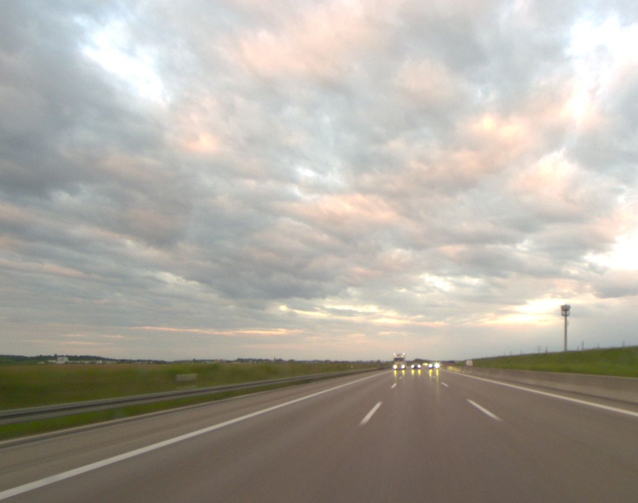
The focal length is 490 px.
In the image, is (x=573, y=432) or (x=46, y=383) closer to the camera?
(x=573, y=432)

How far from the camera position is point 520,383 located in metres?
28.2

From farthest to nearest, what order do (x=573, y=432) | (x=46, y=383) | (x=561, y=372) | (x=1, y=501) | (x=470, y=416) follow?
(x=561, y=372)
(x=46, y=383)
(x=470, y=416)
(x=573, y=432)
(x=1, y=501)

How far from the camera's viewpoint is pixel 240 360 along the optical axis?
36088 mm

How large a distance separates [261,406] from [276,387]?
1277 cm

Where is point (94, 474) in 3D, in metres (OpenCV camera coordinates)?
(-3.60, 3.64, 8.17)

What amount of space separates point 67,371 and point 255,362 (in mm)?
22477

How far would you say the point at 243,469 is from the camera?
305 inches

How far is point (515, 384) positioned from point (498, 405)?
13524 mm

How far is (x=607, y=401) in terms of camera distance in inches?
595

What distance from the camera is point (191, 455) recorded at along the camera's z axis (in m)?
9.45

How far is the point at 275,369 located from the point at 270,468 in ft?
113

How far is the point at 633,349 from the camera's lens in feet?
209

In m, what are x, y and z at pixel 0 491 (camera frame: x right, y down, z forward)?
(-4.52, 3.49, 7.42)

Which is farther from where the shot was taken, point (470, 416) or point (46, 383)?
point (46, 383)

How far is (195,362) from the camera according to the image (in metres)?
29.7

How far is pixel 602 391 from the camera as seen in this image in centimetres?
1597

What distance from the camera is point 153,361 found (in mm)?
24841

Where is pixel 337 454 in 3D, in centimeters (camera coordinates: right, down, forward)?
(32, 367, 852)

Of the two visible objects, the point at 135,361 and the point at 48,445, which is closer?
the point at 48,445

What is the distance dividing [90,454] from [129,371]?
1327 centimetres

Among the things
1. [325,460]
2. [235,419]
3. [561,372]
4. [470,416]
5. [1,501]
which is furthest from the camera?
[561,372]

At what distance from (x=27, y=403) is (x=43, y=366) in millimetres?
2763
